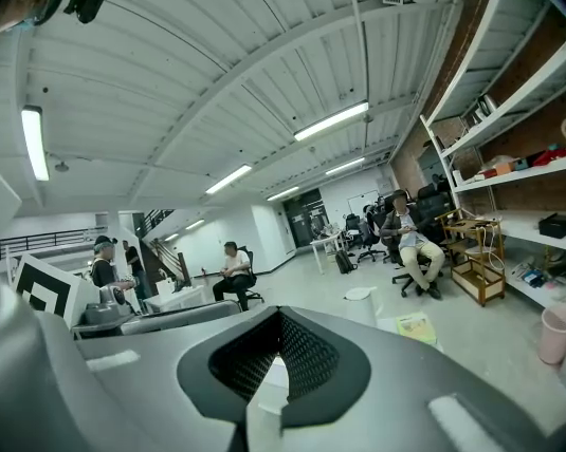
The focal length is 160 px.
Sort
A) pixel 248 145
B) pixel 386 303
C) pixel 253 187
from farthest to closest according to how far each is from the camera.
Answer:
pixel 253 187 → pixel 248 145 → pixel 386 303

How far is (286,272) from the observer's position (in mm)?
4523

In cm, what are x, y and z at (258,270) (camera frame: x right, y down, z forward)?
(-81.9, 150.9, 520.3)

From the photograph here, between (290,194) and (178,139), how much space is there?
420.1cm

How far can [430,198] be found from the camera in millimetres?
2024

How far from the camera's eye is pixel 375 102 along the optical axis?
7.418ft

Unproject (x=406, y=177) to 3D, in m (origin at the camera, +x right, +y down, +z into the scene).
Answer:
(3.650, -1.450, 3.956)

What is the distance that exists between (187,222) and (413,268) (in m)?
6.07

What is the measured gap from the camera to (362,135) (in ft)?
11.33

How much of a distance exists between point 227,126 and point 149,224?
18.415 feet

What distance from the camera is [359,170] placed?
192.13 inches

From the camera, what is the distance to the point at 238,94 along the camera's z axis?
1615 mm

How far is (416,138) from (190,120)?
4246mm

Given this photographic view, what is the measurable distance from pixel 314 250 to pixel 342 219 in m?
2.34

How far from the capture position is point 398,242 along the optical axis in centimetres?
177.3

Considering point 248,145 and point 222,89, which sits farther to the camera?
point 248,145

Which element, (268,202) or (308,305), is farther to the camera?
(268,202)

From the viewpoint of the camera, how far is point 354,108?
1.85 m

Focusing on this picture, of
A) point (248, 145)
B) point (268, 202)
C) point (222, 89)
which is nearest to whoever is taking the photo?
point (222, 89)

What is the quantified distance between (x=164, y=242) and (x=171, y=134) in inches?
205.94

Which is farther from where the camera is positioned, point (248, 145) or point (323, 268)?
point (323, 268)

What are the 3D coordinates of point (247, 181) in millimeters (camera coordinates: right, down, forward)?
(-1019, -1282, 4406)

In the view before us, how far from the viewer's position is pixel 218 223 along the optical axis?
5.64m
